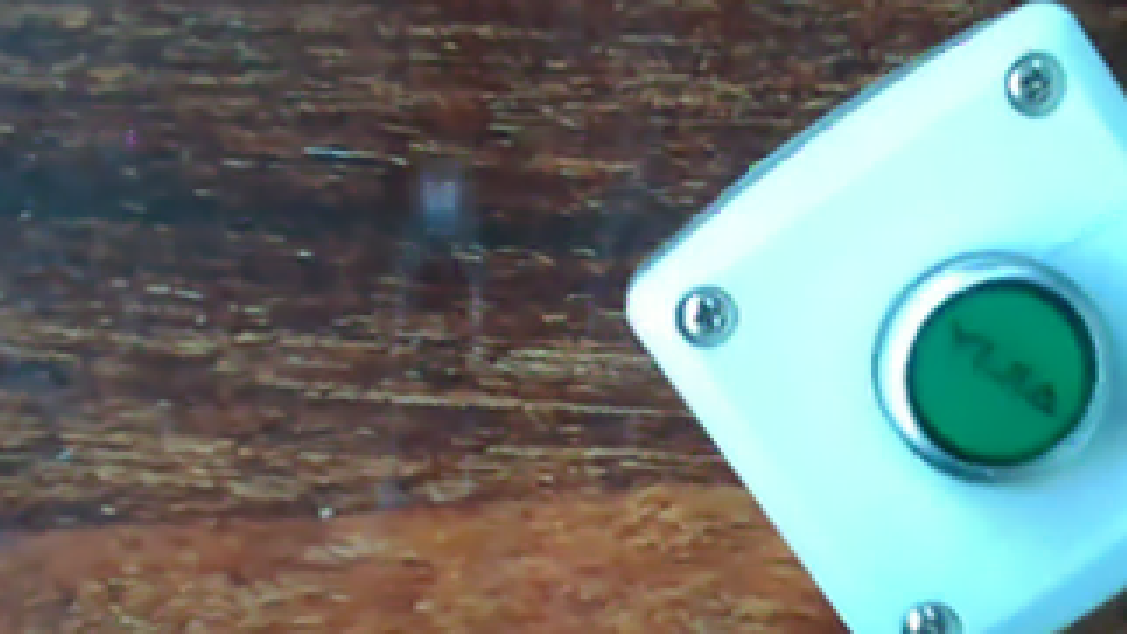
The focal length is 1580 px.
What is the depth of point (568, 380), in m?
0.279
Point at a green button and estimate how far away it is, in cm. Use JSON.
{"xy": [1002, 369], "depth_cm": 19.6}
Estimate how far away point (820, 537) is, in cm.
20.9
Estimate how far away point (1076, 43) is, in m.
0.203
